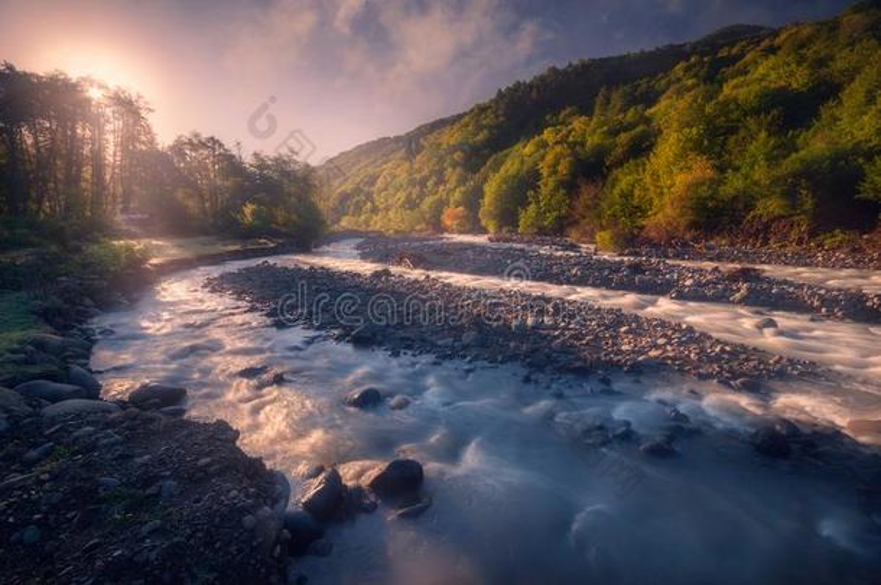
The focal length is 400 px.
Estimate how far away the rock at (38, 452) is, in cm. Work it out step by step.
Endpoints: (23, 460), (54, 445)
True span ≈ 31.6 cm
Span in pixels = √((54 - 23)² + (460 - 445)²) = 34 px
Depth = focal length · true span / span in pixels = 400 · 31.6 / 34 = 371.8 cm
